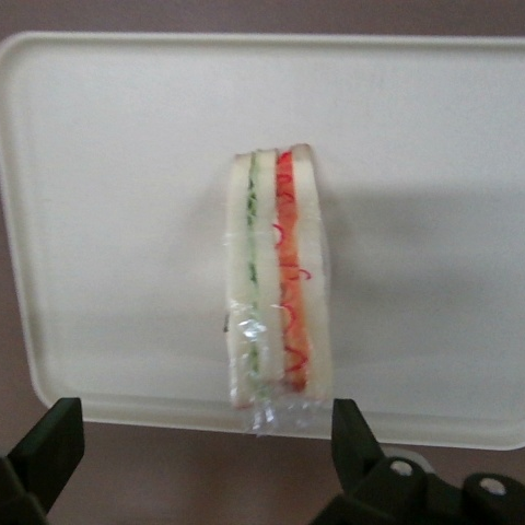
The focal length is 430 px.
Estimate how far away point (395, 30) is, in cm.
23.3
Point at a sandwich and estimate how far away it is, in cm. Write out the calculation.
Position in the image: (278, 273)
Endpoints: (225, 279), (327, 274)
Apparent size = sqrt((327 - 225)^2 + (279 - 274)^2) = 102 px
True size ≈ 4.7 cm
Distance from the camera = focal length * true size / apparent size = 430 * 4.7 / 102 = 19.8 cm
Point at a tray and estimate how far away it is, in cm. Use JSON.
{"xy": [108, 220], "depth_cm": 28.2}
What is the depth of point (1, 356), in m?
0.327
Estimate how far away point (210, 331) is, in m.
0.303
